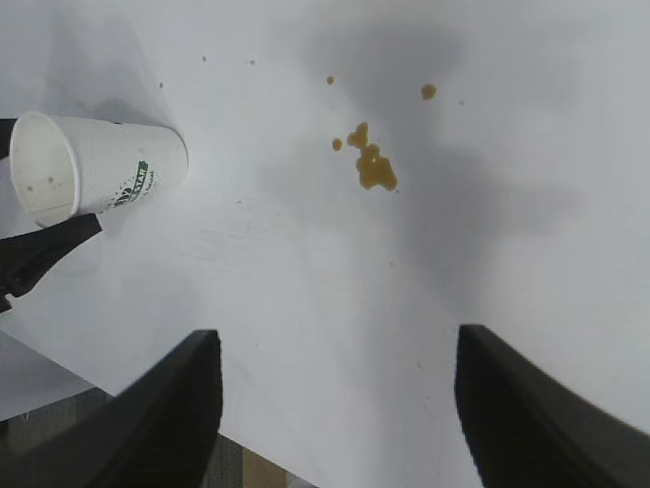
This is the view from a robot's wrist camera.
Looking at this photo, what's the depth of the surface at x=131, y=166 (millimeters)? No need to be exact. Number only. 377
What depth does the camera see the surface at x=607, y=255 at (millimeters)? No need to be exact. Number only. 276
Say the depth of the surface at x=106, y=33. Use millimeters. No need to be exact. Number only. 508
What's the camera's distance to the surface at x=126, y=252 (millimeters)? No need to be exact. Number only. 501
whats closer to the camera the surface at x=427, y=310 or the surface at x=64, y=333 surface at x=427, y=310
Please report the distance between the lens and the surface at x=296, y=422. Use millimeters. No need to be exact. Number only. 393
